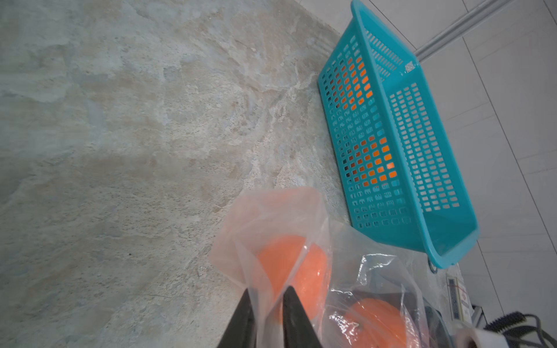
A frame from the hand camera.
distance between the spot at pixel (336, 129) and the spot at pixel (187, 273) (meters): 0.28
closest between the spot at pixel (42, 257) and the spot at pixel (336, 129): spot at pixel (42, 257)
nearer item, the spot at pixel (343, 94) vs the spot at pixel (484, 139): spot at pixel (343, 94)
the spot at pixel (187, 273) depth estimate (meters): 0.16
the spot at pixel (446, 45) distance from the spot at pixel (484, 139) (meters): 0.28
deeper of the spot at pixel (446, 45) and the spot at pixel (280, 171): spot at pixel (446, 45)
